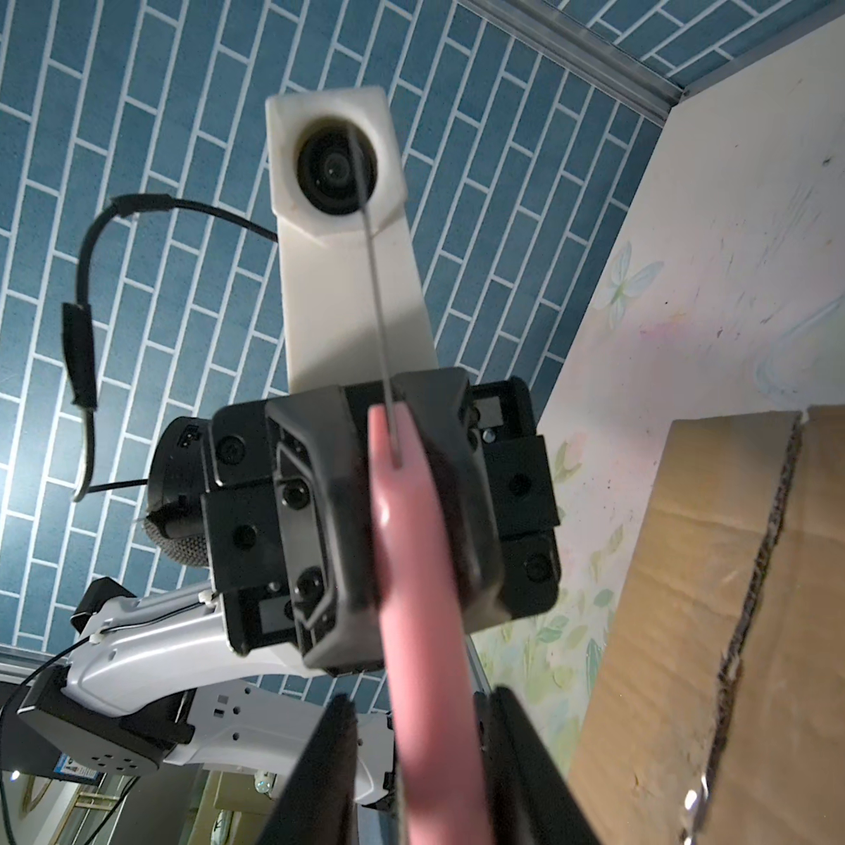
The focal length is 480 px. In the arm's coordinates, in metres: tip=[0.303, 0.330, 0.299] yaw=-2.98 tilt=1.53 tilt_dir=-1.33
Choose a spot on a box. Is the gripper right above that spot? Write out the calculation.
Box: at (836, 691)
Going straight down, the gripper lands at: (823, 823)
Offset right in the image ≈ 0.024 m
Offset up in the image ≈ 0.020 m
Image right, in the arm's axes = (cos(yaw), sin(yaw)) = (cos(-2.98), sin(-2.98)) = (-0.987, -0.161)
Image up, in the arm's axes = (-sin(yaw), cos(yaw)) = (0.161, -0.987)
Move = offset right × image right + offset up × image up = 0.024 × (-0.987, -0.161) + 0.020 × (0.161, -0.987) = (-0.020, -0.024) m
Target = tip + move = (0.303, 0.330) + (-0.020, -0.024) = (0.283, 0.306) m
Distance to move = √((-0.020)² + (-0.024)²) = 0.031 m
Lined up (within 0.02 m)? 0.031 ≥ 0.02, so no
